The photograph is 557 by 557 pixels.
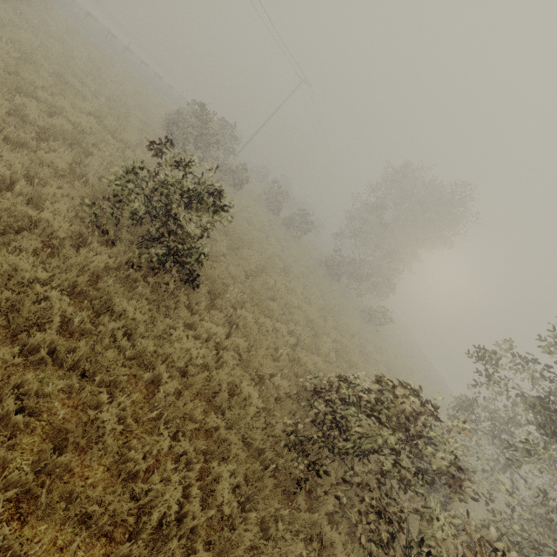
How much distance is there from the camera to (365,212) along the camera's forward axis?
23.9 meters

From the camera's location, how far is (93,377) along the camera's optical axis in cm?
408

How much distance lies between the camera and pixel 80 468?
3318 millimetres

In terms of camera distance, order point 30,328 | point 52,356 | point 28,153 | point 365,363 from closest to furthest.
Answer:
point 30,328
point 52,356
point 28,153
point 365,363

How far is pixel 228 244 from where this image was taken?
11.8m

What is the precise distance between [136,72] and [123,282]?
96.4ft

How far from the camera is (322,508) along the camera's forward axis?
5320 millimetres

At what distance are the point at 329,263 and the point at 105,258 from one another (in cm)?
2273

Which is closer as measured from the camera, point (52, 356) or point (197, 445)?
point (52, 356)

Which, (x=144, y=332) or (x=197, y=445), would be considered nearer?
(x=197, y=445)

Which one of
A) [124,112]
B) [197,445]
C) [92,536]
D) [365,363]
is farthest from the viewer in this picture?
[365,363]

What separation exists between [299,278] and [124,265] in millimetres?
12516

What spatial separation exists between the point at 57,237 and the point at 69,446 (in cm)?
386

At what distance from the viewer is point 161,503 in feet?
10.6

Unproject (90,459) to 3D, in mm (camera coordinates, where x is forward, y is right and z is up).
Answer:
(3445, -2331, -2245)

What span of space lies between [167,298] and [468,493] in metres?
7.00

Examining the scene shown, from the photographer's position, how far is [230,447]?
4512 millimetres

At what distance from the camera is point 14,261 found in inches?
149

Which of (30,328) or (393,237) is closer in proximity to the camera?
(30,328)

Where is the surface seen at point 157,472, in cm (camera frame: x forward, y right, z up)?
(392, -170, -272)

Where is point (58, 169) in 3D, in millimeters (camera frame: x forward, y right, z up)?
(6543, -5163, 2566)

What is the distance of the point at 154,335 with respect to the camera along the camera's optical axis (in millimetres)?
5262
